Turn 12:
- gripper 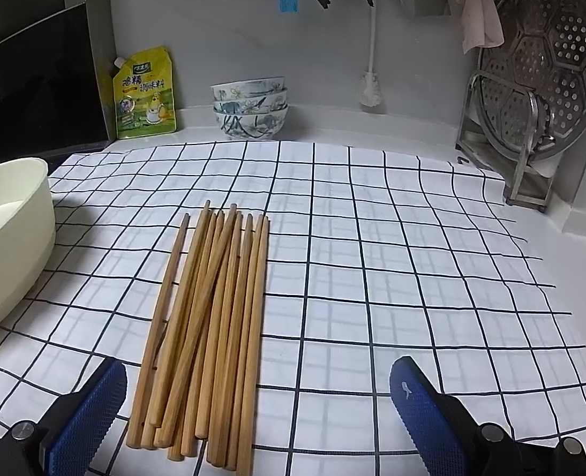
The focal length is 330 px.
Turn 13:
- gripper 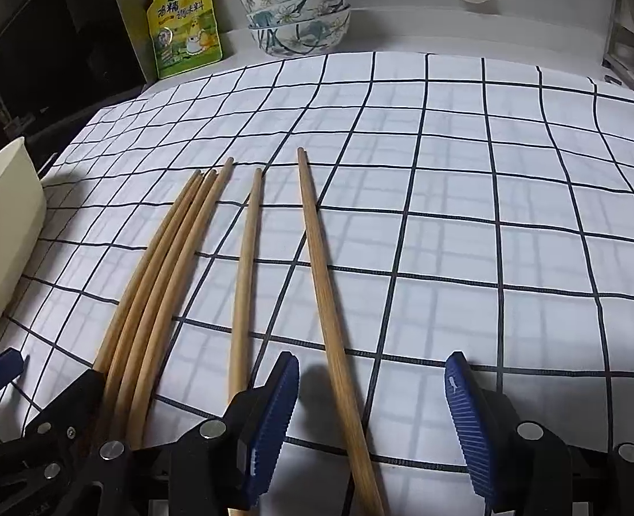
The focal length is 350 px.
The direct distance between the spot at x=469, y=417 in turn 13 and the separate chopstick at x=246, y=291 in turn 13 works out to 11.0 centimetres.
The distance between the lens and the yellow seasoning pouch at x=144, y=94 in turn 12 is 54.0 centimetres.
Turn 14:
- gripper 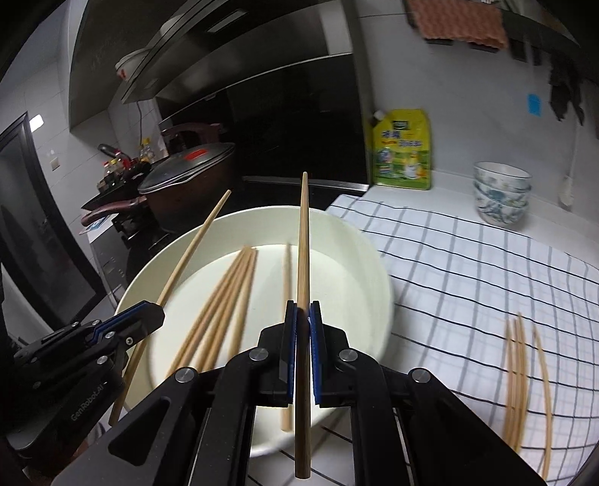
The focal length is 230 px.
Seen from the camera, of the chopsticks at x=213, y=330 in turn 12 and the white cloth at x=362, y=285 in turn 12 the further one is the white cloth.
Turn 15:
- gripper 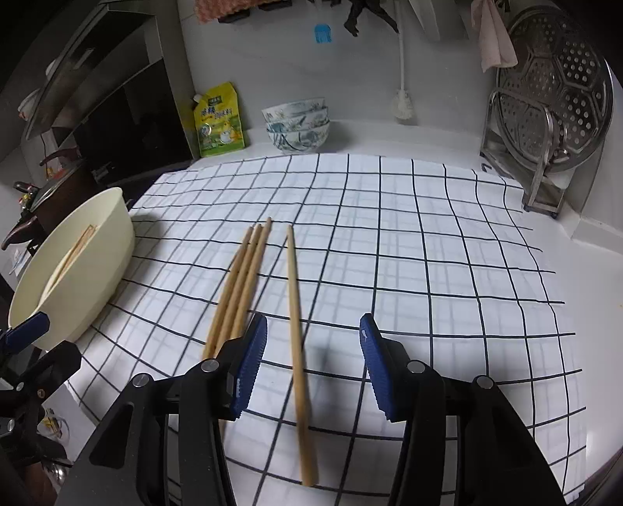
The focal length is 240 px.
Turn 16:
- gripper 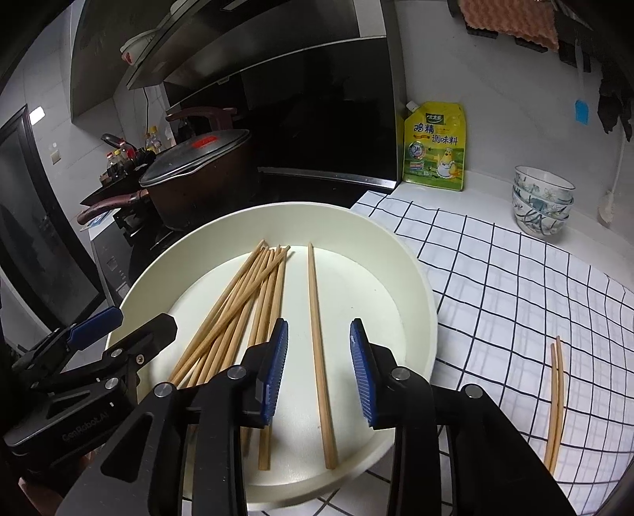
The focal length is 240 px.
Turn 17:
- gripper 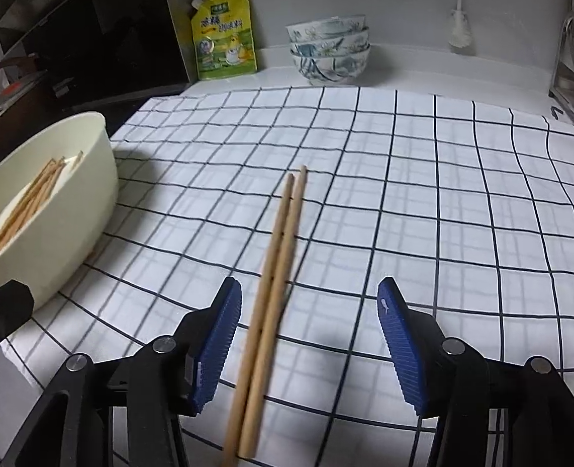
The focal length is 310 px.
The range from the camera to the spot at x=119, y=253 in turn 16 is 46.9 centimetres.
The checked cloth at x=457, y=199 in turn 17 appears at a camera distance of 23.0 centimetres.
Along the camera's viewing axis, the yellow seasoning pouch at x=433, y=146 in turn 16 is 39.8 centimetres out.
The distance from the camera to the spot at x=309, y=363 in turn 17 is 16.7 centimetres.
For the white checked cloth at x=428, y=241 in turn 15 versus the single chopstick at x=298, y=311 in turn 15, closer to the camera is the single chopstick.
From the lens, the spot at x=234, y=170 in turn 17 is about 30.1 centimetres away.
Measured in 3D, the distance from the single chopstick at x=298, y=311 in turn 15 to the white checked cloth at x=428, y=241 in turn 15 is 14.7 centimetres.
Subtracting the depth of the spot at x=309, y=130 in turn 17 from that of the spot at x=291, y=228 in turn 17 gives -9.8 centimetres.
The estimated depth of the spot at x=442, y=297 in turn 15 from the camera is 17.7 centimetres.
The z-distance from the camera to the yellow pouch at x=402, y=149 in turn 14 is 43.4 centimetres.
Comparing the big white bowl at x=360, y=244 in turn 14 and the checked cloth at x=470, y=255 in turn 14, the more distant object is the checked cloth.
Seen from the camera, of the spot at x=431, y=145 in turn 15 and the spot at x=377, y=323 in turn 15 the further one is the spot at x=431, y=145 in turn 15.
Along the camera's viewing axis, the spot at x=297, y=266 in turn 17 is 21.4 centimetres out.
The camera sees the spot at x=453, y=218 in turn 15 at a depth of 24.3 centimetres.
